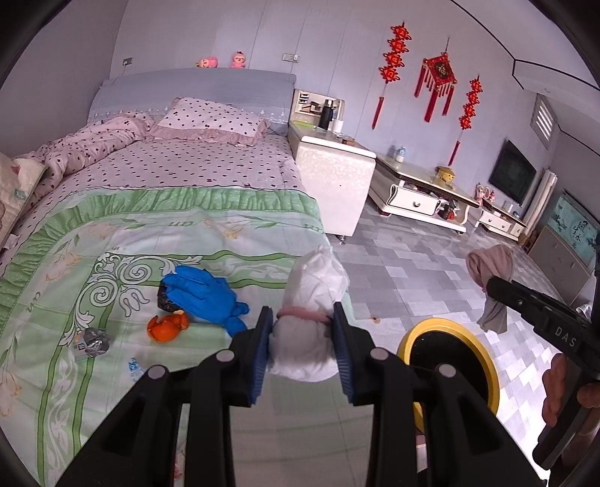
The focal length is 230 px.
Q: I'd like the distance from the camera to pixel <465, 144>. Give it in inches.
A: Maybe 87.6 in.
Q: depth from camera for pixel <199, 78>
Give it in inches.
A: Close to 54.8 in.
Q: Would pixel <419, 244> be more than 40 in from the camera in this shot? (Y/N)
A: Y
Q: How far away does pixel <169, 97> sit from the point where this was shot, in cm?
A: I'd say 134.8 cm.
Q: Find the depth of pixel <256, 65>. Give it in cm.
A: It's about 158.0 cm away.
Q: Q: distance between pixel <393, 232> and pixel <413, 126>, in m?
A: Around 1.402 m.
